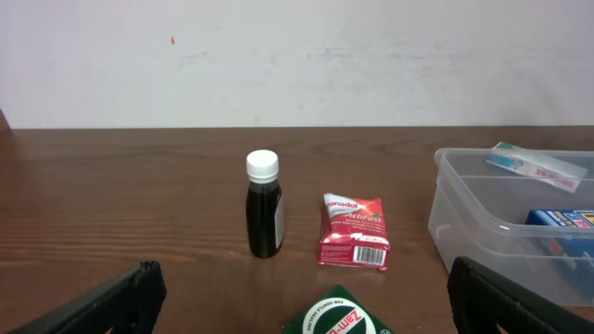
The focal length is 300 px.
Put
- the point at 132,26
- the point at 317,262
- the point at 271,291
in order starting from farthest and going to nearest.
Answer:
the point at 132,26, the point at 317,262, the point at 271,291

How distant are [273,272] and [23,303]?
0.754 feet

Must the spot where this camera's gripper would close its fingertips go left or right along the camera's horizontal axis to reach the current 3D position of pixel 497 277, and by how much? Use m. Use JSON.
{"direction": "right", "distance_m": 0.051}

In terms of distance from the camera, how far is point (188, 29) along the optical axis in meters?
0.516

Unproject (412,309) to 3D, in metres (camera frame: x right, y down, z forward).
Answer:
(0.103, 0.128, 0.271)

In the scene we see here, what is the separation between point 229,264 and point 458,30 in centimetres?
53.8

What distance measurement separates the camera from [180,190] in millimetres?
430

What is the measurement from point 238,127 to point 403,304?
45.8 centimetres

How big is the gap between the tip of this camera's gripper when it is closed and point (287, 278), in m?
0.219

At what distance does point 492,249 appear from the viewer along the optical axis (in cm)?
22.9

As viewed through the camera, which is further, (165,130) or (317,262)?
(165,130)

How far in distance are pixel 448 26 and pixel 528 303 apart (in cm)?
57.7

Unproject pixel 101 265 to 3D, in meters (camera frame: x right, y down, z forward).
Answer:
(-0.206, 0.103, 0.312)

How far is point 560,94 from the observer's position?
59.3cm

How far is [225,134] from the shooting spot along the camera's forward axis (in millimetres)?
593

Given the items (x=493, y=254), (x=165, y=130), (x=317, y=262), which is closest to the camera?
(x=493, y=254)

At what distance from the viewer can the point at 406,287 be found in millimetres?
291

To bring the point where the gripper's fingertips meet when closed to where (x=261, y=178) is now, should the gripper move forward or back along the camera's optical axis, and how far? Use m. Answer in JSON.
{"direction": "forward", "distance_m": 0.181}

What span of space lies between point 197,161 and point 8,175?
0.937ft

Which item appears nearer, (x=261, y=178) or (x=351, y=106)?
(x=261, y=178)

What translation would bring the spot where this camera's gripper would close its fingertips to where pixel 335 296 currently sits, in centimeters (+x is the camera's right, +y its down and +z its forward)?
(3.2, 7.5, 16.0)

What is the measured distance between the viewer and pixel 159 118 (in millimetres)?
602

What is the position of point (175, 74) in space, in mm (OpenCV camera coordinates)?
(-229, -173, 558)

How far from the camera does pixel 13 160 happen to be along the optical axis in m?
0.509

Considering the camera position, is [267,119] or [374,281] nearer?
[374,281]

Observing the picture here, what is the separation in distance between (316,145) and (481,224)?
0.346m

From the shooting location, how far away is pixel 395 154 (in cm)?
52.3
